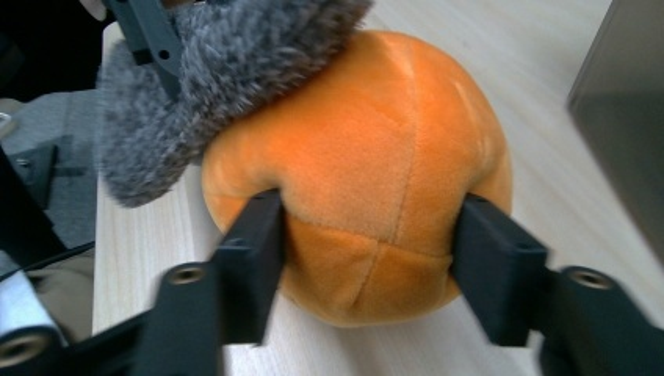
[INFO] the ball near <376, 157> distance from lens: 3.2 inches
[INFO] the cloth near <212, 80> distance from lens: 4.0 inches
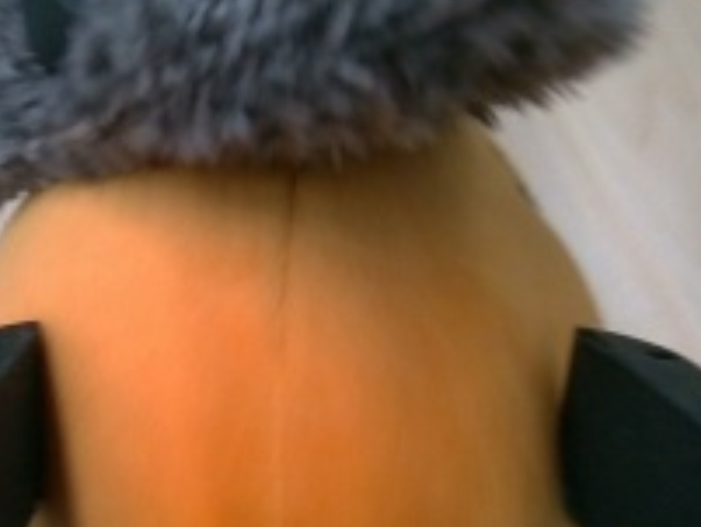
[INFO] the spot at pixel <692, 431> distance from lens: 3.0 inches
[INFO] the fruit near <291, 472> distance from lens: 3.0 inches
